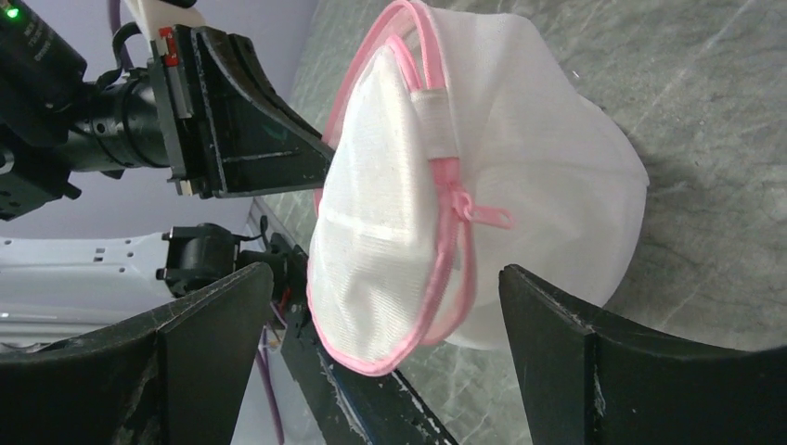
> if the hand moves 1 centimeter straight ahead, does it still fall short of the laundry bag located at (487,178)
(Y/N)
Y.
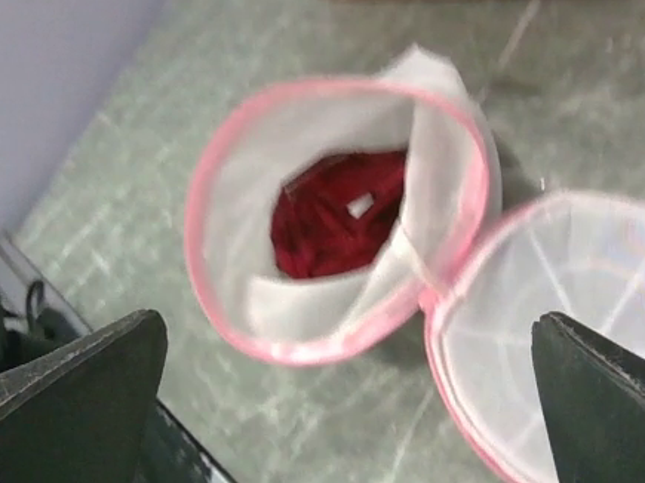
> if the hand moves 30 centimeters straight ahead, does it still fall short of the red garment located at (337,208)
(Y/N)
N.
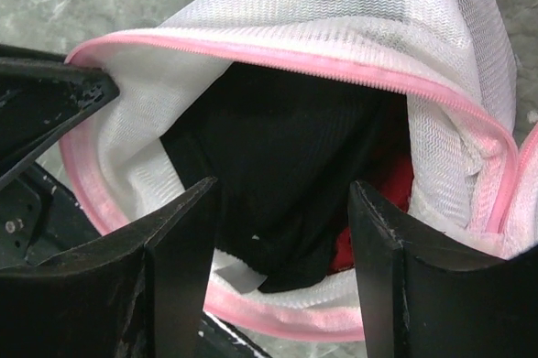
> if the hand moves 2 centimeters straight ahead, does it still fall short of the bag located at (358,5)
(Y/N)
Y.
